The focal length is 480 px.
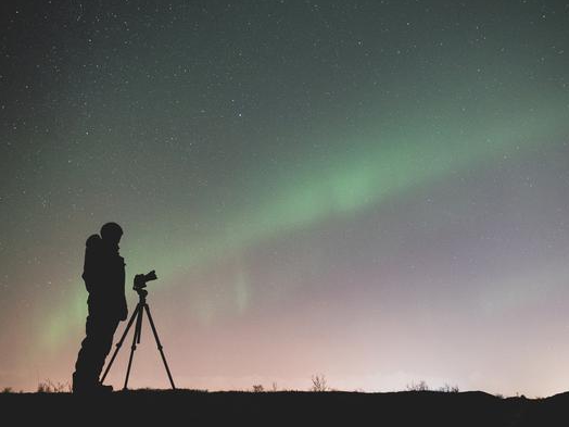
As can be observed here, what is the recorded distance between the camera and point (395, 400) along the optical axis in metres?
9.96

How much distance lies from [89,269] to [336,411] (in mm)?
4621

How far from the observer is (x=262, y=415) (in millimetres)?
7059

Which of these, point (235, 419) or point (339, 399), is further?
point (339, 399)

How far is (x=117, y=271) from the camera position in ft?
25.5

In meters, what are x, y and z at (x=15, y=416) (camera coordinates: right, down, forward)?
(-3.18, 2.41, 5.86)

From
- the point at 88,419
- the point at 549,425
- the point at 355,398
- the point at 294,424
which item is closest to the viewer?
the point at 88,419

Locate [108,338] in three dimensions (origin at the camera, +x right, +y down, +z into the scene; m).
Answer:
(-2.71, 1.93, 7.57)

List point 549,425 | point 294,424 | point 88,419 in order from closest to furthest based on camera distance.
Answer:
point 88,419, point 294,424, point 549,425

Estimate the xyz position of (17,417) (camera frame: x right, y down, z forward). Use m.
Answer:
(-3.12, 2.40, 5.80)

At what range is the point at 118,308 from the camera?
7.69m

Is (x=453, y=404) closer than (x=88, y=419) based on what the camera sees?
No

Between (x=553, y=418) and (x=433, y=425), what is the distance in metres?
2.66

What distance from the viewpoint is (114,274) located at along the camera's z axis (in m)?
7.72

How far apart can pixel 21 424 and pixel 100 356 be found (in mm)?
1896

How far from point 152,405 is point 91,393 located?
900mm

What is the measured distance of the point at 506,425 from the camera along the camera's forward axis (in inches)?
343

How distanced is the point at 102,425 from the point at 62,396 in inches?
98.3

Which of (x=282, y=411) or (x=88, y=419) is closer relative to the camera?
(x=88, y=419)

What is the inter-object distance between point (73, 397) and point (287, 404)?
3333 mm

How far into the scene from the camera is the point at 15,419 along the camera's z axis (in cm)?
570

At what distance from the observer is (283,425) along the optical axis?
6637 millimetres

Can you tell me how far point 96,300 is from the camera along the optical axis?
7.54 m
